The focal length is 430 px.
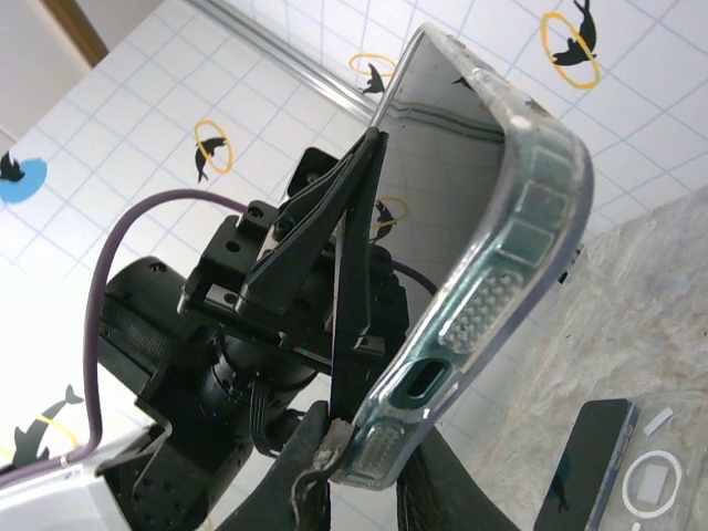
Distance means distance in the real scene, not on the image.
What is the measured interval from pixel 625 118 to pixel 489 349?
611 millimetres

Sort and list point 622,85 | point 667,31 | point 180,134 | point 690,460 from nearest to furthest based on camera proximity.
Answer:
point 690,460, point 667,31, point 622,85, point 180,134

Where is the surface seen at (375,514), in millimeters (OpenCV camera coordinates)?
(28, 403, 697)

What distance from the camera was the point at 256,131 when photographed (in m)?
0.818

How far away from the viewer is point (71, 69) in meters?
1.791

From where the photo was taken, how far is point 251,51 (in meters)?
0.848

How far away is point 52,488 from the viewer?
27.4cm

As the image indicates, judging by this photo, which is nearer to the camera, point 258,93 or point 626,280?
point 626,280

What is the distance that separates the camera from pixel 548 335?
0.667m

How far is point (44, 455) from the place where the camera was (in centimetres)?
67.6

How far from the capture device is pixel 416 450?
0.232ft

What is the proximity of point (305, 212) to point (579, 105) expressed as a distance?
51.7cm

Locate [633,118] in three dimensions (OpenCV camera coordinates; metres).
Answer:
(0.343, -0.184, 0.534)

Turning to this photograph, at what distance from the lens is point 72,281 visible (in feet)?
2.406

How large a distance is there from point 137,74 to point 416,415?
3.096 ft

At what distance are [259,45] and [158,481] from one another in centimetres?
80.8

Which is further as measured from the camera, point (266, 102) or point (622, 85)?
point (266, 102)
